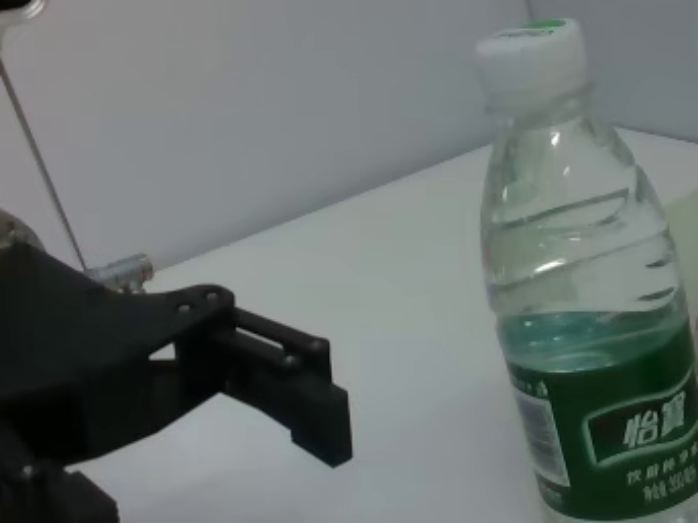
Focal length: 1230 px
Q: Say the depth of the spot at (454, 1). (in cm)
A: 90.6 cm
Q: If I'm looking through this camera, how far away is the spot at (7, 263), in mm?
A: 368 mm
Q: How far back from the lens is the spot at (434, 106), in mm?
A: 921 mm
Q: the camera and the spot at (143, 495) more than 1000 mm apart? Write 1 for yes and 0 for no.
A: 0
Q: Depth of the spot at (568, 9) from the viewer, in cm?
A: 87.2 cm
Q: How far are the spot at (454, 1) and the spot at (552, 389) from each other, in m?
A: 0.590 m
